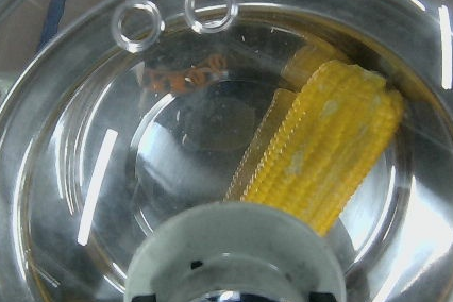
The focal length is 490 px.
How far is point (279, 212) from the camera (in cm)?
16.1
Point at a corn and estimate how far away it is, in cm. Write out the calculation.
Location: (344, 117)
Edges: (282, 121), (368, 171)
Size in pixels = sqrt((368 - 282)^2 + (171 - 121)^2) = 99 px
Physical size ≈ 4.9 cm
Depth = focal length * physical size / size in pixels = 490 * 4.9 / 99 = 24.3 cm
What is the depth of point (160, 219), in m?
0.305
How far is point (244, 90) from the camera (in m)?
0.295
